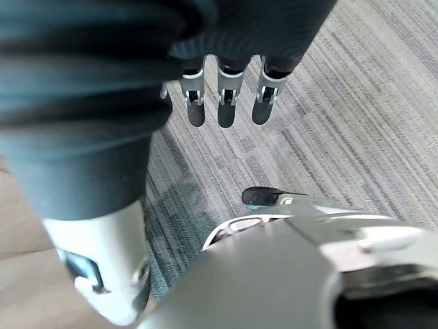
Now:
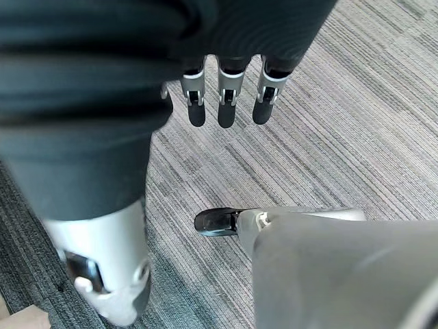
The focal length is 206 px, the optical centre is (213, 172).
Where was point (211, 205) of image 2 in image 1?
[259, 184]
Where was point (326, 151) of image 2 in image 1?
[386, 149]
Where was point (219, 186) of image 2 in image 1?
[269, 167]
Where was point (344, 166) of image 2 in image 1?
[402, 166]
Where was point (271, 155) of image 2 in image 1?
[326, 145]
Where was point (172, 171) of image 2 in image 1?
[229, 148]
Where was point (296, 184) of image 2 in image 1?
[347, 177]
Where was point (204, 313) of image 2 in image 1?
hidden
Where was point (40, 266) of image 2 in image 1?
hidden
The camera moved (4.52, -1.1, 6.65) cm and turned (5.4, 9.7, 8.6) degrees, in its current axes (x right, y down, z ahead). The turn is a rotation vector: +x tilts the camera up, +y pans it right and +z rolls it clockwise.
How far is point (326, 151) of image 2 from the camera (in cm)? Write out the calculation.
Match in image 1: (386, 149)
Lens distortion: small
With the camera's turn undone = (386, 149) rotated by (-5.4, -9.7, -8.6) degrees = (329, 150)
Shift in x = 329 - 326 = 3 px, too small to triangulate
Depth by eye ≈ 53.8 cm
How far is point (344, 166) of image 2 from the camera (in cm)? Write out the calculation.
Match in image 1: (402, 166)
Lens distortion: small
With the camera's turn undone = (402, 166) rotated by (-5.4, -9.7, -8.6) degrees = (344, 163)
Shift in y = 163 - 166 = -3 px, too small to triangulate
Depth by eye ≈ 52.8 cm
